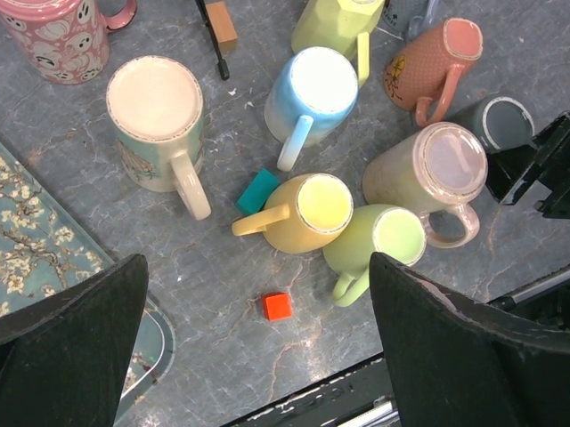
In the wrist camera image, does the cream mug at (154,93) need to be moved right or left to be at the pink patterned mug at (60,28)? left
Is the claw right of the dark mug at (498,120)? No
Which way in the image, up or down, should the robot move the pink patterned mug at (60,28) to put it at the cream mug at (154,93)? down
